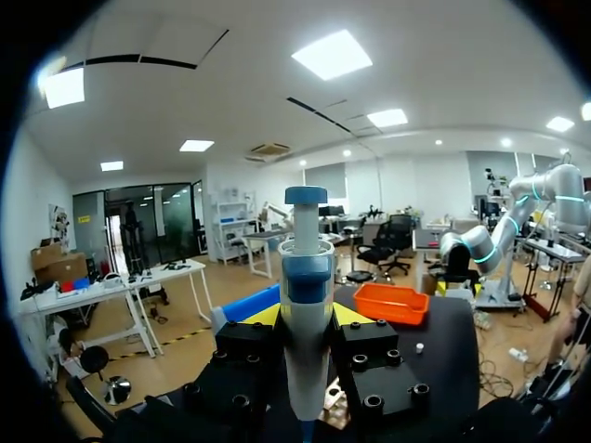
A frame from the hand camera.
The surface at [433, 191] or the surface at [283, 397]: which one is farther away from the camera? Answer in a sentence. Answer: It would be the surface at [433, 191].
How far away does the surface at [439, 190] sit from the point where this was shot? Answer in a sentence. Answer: Its depth is about 13.2 feet.
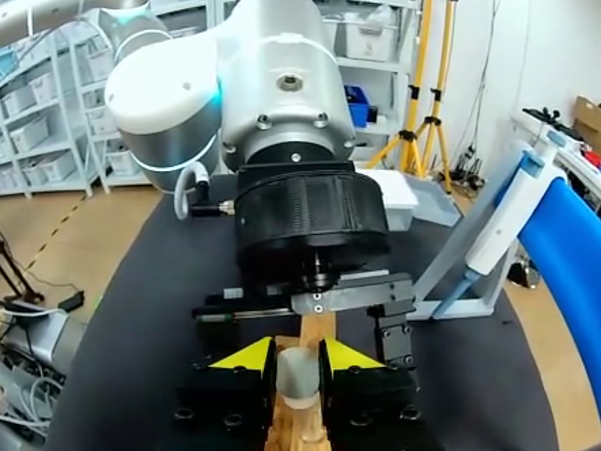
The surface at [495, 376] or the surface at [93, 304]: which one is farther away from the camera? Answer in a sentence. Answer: It would be the surface at [93, 304].
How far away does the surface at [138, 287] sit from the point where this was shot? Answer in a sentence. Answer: Its depth is about 1.4 feet.
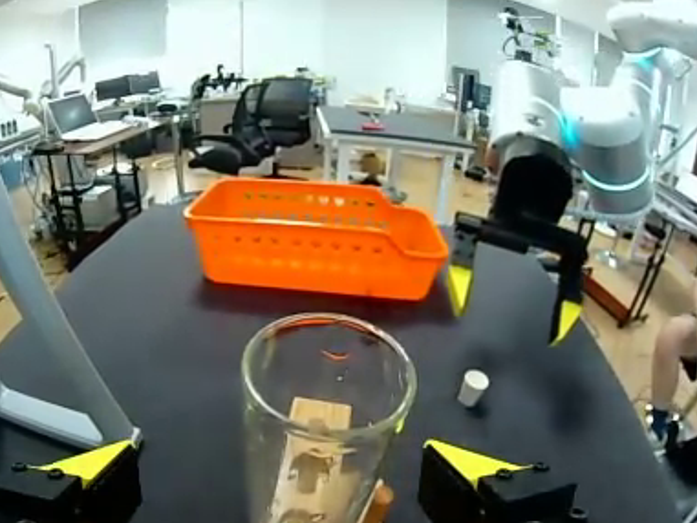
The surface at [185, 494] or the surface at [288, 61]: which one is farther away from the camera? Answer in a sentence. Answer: It would be the surface at [288, 61].
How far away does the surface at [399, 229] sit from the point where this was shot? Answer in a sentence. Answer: Its depth is about 1.8 feet.
